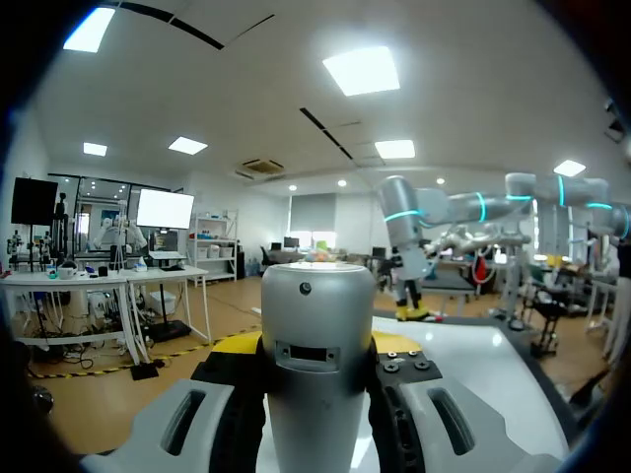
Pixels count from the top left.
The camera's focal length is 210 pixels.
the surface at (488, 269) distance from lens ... 3.27 meters.
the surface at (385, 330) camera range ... 0.64 meters.
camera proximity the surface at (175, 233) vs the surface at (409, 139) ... The surface at (175, 233).
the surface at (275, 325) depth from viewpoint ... 0.08 meters.
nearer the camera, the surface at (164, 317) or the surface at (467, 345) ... The surface at (467, 345).
